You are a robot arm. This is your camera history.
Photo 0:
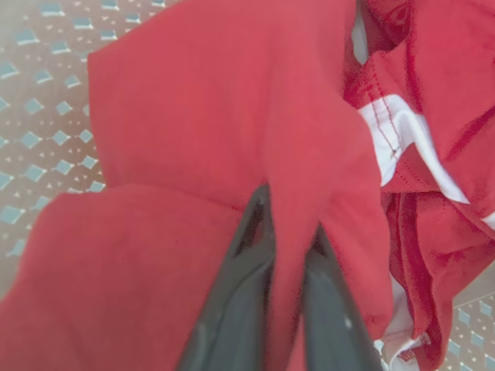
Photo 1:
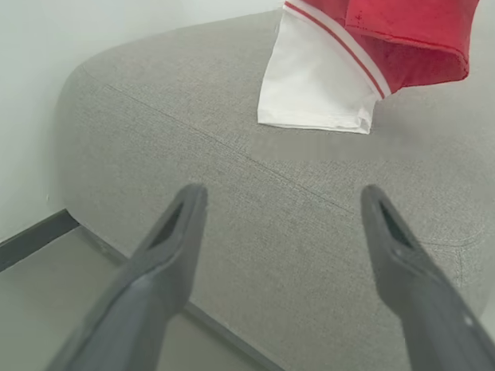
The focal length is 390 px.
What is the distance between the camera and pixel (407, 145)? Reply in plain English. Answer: It's about 16 in away.
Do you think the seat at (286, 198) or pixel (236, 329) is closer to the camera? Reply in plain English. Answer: I'd say the seat at (286, 198).
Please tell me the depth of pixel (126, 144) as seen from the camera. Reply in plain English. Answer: That's 18 in.
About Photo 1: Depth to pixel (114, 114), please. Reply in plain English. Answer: 18 in, roughly.
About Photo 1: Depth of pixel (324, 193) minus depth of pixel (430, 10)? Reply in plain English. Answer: Pixel (324, 193) sits 2 in further back.
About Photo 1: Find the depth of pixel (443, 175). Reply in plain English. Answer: The depth is 15 in.
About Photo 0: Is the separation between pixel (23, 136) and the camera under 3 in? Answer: No
